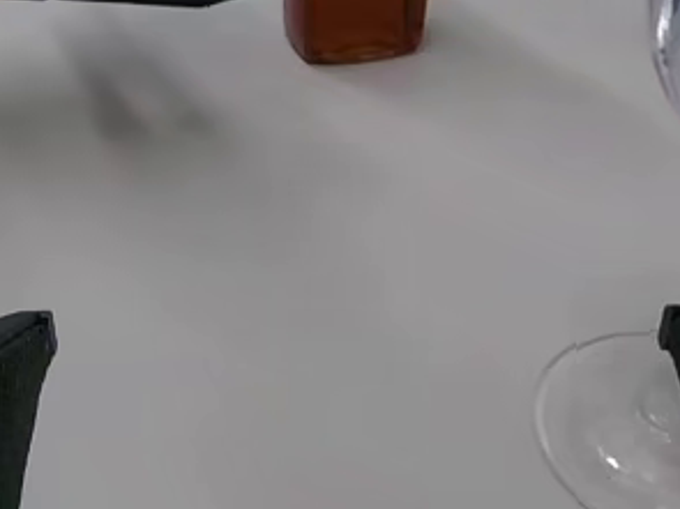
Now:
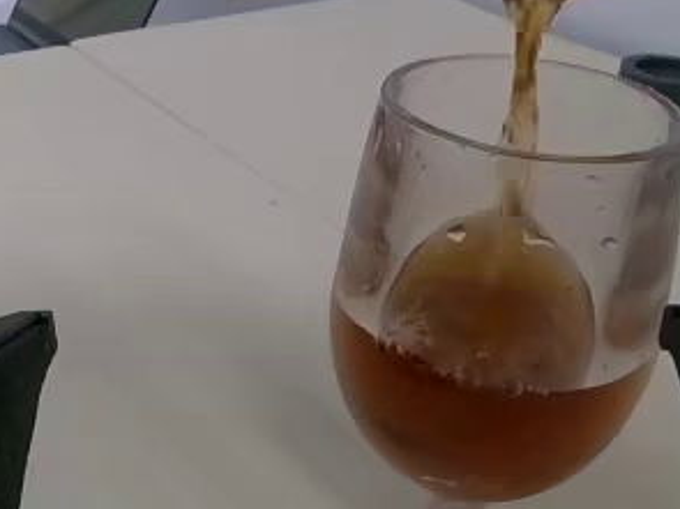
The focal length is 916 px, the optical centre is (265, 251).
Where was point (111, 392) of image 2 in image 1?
[309, 130]
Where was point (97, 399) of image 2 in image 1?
[294, 135]
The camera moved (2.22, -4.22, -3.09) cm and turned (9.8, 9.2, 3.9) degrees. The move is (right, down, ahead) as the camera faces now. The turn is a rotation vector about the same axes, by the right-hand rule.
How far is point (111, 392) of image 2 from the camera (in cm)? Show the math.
In image 1: (309, 130)
Lens distortion: small
Without the rotation = (309, 130) rotated by (-9.8, -9.2, -3.9) degrees = (158, 290)
Shift in y = 290 - 392 = -102 px
Pixels from centre = 290 - 251 = 39 px
Depth = (focal length * move down - pixels from centre * move ahead) / shift = (916 * (-4.22) - 39 * (-3.09)) / (-102) = (-3865.52 - (-120.51)) / (-102) = -3745.01 / (-102) = 36.7 cm
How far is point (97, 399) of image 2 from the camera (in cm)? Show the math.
In image 1: (294, 135)
Lens distortion: small
Without the rotation = (294, 135) rotated by (-9.8, -9.2, -3.9) degrees = (144, 296)
Shift in y = 296 - 399 = -103 px
Pixels from centre = 296 - 251 = 45 px
Depth = (focal length * move down - pixels from centre * move ahead) / shift = (916 * (-4.22) - 45 * (-3.09)) / (-103) = (-3865.52 - (-139.05)) / (-103) = -3726.47 / (-103) = 36.2 cm
